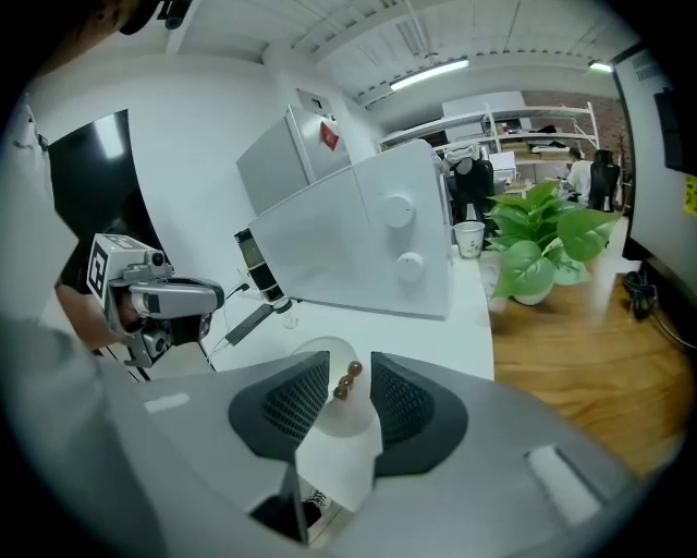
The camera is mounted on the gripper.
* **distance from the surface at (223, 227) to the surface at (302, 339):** 0.953 m.
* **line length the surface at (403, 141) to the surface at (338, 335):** 3.717 m.
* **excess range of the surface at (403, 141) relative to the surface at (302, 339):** 2.272 m.
